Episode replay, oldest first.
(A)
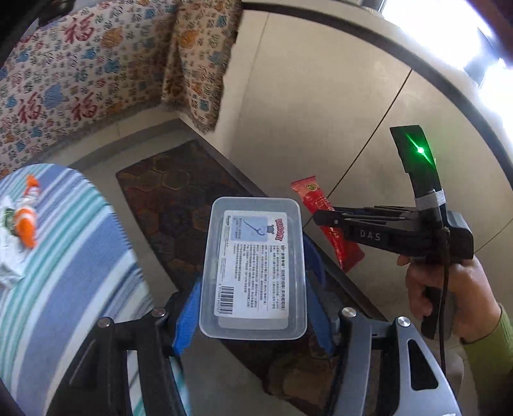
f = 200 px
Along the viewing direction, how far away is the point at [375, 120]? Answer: Approx. 34.4 cm.
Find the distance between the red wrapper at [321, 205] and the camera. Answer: Approx. 21.5 cm.
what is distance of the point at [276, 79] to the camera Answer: Approx. 46.2 cm.
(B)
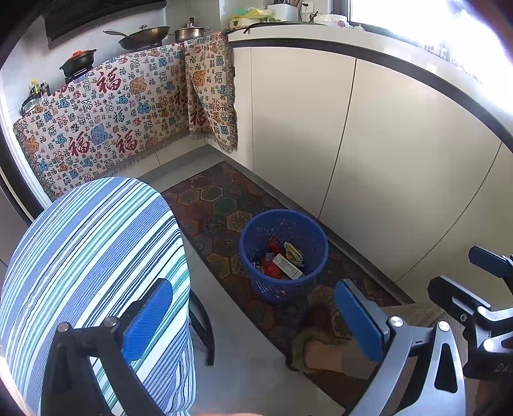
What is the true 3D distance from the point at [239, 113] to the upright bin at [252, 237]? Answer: Approx. 57.7 cm.
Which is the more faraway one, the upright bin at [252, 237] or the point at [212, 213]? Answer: The point at [212, 213].
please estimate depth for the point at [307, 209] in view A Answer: Approx. 64.5 cm.
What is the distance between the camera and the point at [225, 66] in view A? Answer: Approx. 53.4 cm.
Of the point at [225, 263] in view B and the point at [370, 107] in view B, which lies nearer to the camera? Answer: The point at [370, 107] in view B.
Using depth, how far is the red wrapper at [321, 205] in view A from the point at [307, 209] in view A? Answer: Approx. 44.3 cm.
